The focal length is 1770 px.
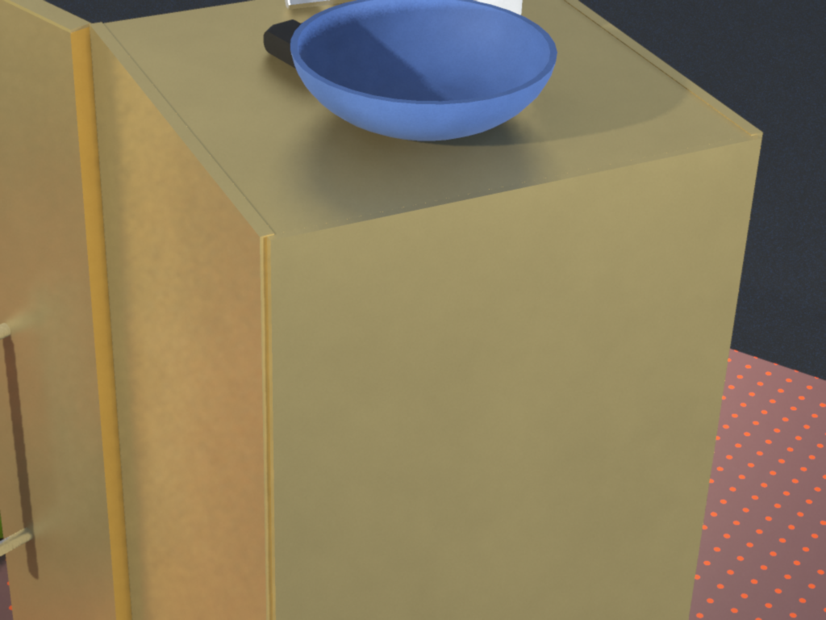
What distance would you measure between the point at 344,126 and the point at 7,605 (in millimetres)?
690

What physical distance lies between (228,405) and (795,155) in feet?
9.48

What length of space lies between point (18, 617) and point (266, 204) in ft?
1.73

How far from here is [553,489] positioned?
0.81 m

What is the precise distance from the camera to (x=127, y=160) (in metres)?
0.83

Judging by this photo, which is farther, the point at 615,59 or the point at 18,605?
the point at 18,605

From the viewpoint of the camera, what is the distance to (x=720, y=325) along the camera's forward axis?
0.81 meters

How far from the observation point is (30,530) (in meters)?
1.07

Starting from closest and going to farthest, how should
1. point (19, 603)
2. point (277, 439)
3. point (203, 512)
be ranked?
point (277, 439) → point (203, 512) → point (19, 603)

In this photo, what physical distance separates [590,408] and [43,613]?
1.490 ft

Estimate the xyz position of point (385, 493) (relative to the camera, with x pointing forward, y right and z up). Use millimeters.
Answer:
(768, -12, -80)

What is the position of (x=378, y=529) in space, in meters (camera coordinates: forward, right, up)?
(0.777, -0.015, -0.096)

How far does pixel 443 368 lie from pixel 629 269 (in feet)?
0.31

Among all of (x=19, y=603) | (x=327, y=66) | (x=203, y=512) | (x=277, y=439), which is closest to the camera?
(x=277, y=439)

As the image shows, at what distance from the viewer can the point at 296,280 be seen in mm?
689

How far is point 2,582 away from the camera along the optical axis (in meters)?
1.34

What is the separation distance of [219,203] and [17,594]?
49.0 centimetres

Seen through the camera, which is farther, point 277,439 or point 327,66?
point 327,66

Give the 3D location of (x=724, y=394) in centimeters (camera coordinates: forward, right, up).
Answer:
(158.0, 27.9, -7.5)

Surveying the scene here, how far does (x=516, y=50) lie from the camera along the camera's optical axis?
783mm

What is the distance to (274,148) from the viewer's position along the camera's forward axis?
0.74 m

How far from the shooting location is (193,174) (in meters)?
0.74
